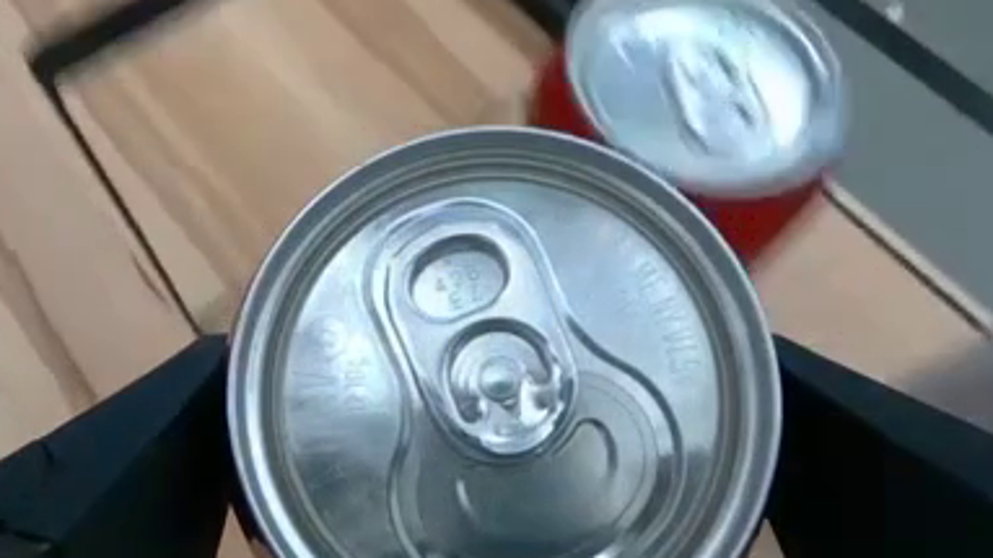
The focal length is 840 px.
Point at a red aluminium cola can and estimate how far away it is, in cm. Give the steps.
Position in the image: (696, 79)
Edges: (578, 10), (823, 170)
Size in pixels = √((823 - 578)² + (170 - 10)²) = 293 px
Real size ≈ 5.7 cm
Distance = focal length × real size / size in pixels = 840 × 5.7 / 293 = 16.3 cm
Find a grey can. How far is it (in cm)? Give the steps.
Position in the image: (506, 375)
Edges: (229, 404), (779, 404)
Size in pixels = 779 - 229 = 550 px
Real size ≈ 5.3 cm
Distance = focal length × real size / size in pixels = 840 × 5.3 / 550 = 8.1 cm
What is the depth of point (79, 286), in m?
0.32
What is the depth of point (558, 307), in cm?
8.4
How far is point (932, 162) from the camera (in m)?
1.34
